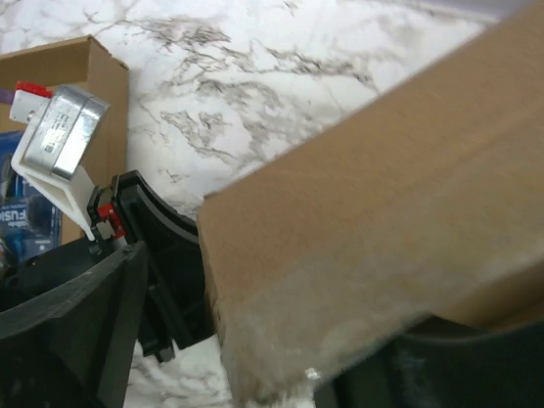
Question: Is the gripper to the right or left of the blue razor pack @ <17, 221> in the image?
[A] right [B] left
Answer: A

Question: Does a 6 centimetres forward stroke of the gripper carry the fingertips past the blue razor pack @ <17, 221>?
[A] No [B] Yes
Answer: A

